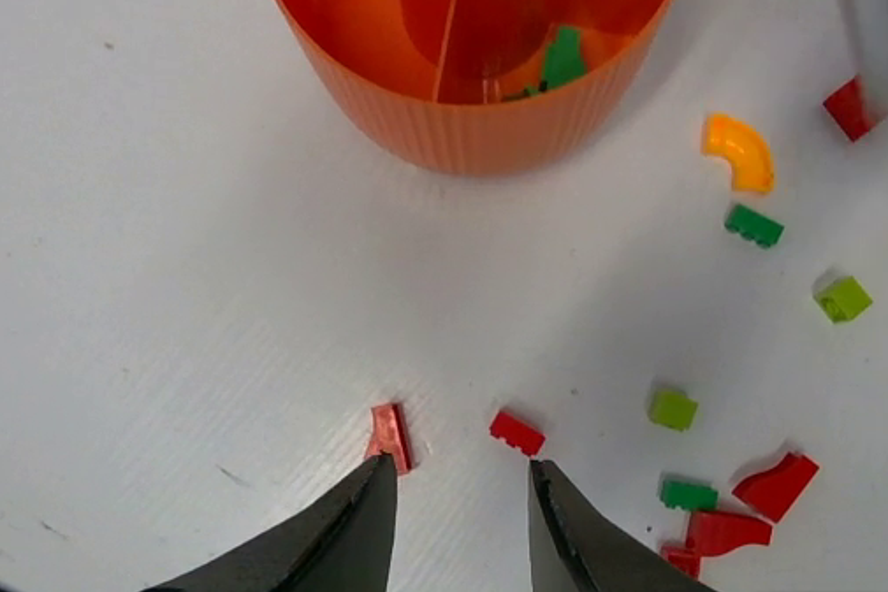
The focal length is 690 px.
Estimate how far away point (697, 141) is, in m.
0.317
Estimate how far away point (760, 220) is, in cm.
30.9
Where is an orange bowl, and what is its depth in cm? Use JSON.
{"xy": [421, 50], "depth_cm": 28.8}
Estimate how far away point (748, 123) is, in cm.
31.7
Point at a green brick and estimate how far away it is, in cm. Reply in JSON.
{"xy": [674, 411], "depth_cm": 30.1}
